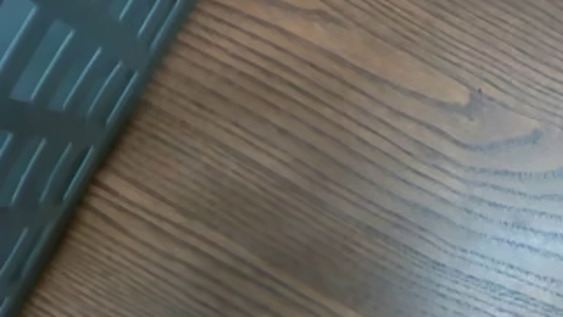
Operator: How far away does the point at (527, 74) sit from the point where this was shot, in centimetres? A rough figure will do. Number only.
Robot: 27
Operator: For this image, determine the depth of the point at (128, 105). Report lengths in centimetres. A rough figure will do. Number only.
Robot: 26
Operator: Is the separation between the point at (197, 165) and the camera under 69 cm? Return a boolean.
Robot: true
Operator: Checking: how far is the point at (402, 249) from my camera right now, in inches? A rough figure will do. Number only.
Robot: 11
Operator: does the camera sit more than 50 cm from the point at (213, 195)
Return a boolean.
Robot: false
